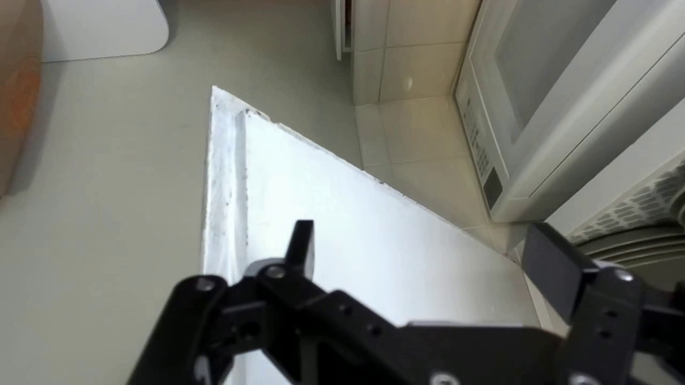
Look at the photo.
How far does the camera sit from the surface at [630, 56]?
It's about 35.1 centimeters away.
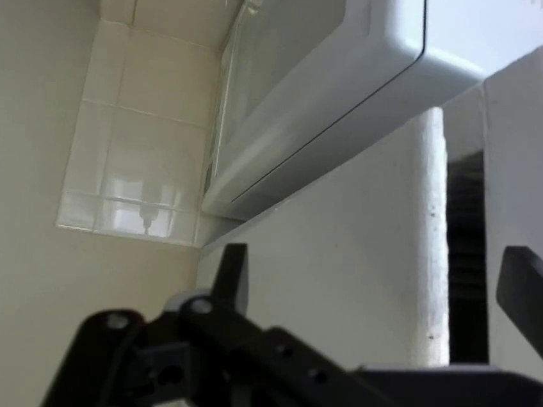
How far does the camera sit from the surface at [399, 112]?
It's about 36.4 centimeters away.
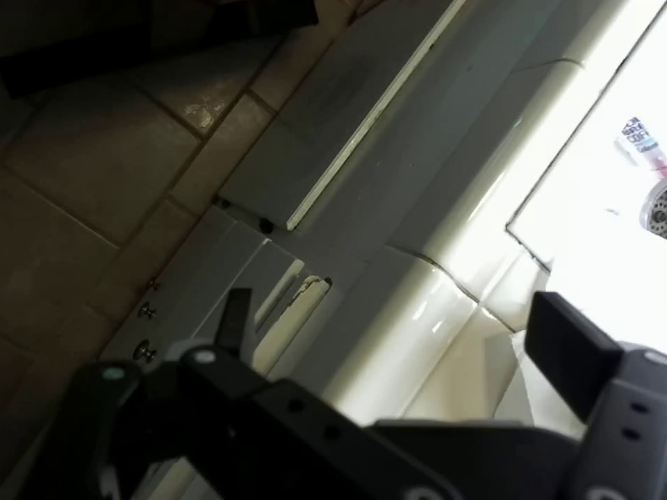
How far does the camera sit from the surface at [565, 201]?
It's about 34.1 centimeters away.
